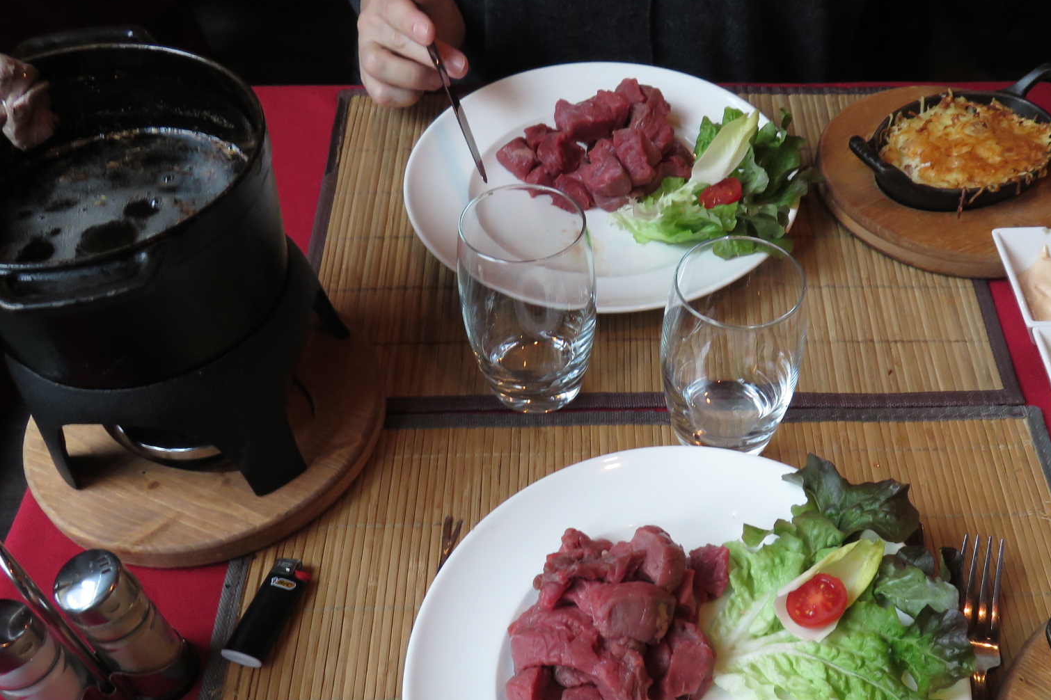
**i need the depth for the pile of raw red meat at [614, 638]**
Approx. 19.2 inches.

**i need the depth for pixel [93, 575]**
Approx. 17.9 inches.

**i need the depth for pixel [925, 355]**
Approx. 26.5 inches.

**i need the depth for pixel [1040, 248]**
Approx. 27.3 inches.

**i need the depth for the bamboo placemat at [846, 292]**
Approx. 27.9 inches.

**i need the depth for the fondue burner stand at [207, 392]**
Approx. 19.7 inches.

